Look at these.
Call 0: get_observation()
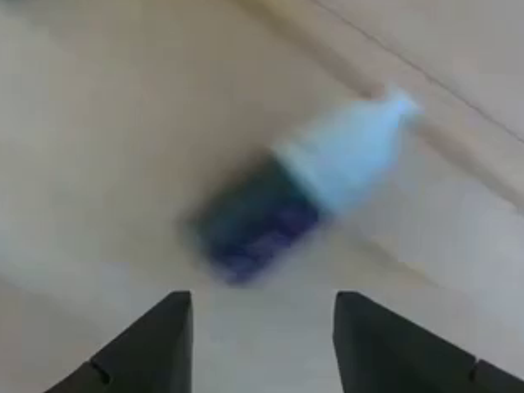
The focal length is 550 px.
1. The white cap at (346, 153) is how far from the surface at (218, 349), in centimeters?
5.3
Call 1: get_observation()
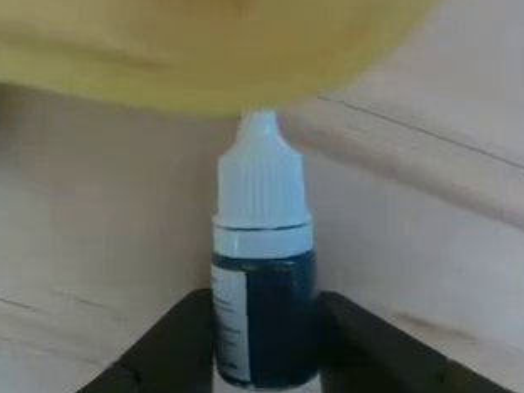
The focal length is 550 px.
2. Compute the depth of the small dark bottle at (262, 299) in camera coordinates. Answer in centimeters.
8.8
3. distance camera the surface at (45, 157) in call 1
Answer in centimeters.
9.1
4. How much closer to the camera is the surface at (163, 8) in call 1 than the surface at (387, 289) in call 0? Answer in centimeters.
3.9
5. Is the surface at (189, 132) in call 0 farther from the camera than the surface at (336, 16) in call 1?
Yes
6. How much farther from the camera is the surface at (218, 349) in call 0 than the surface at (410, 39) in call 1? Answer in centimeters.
2.7
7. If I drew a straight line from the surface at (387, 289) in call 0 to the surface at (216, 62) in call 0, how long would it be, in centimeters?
6.2
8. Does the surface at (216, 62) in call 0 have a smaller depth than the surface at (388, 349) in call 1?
No
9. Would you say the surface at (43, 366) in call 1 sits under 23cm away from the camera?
Yes
